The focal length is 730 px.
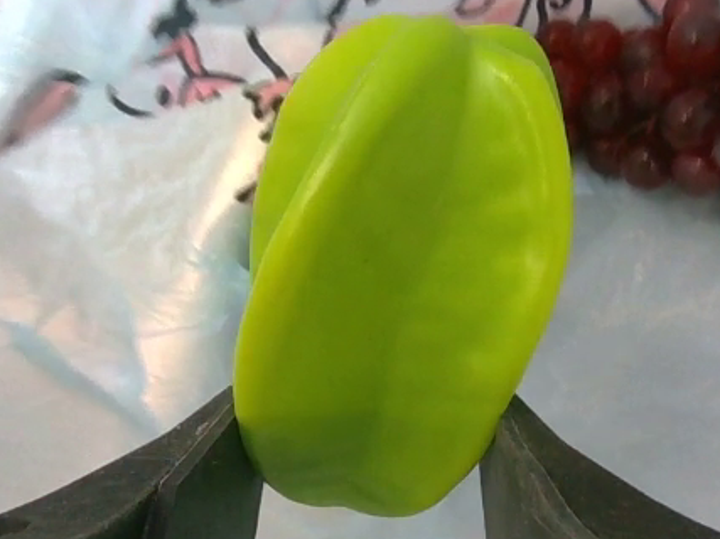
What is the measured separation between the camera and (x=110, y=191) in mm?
385

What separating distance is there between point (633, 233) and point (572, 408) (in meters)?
0.075

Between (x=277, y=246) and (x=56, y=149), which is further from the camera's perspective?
(x=56, y=149)

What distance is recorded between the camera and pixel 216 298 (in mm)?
329

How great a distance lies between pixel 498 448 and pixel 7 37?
0.109m

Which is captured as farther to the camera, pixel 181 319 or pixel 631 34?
pixel 181 319

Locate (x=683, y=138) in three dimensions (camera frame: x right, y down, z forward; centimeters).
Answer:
(11.3, -4.6, 25.1)

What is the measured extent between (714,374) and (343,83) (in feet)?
0.724

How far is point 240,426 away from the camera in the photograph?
11.7cm

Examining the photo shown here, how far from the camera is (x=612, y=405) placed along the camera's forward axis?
27.3 centimetres

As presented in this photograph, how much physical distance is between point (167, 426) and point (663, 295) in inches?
8.74

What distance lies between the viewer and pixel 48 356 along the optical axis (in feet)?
1.212

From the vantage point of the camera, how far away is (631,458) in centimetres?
26.5

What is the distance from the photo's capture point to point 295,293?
103 millimetres

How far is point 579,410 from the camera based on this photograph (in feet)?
0.906

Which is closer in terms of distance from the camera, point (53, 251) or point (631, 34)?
point (631, 34)

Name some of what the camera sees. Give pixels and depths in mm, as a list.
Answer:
- glossy green ribbed fruit [405,260]: 103 mm

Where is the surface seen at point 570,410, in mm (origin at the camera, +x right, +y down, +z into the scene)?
(82, 55, 277)
